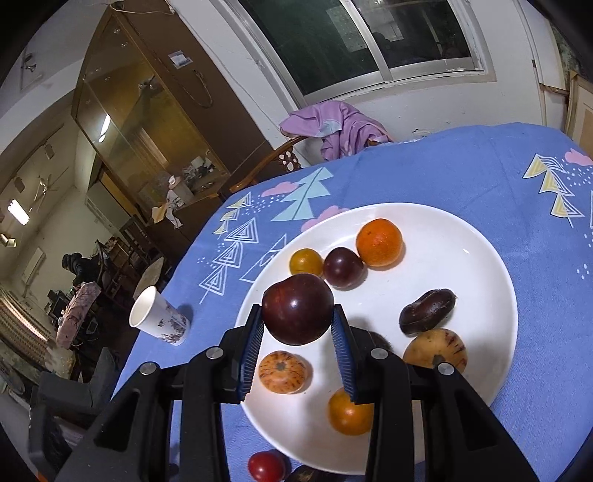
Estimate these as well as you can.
1. If this scene were split into depth-ordered layers for compositing, would the layer for the small plum at (343, 268) sit above the layer for the dark red plum at (297, 309)?
No.
2. If the camera rolled a full turn around its lens axis, which side of the image would the white plate at (478, 237) be on, right or left?
Right.
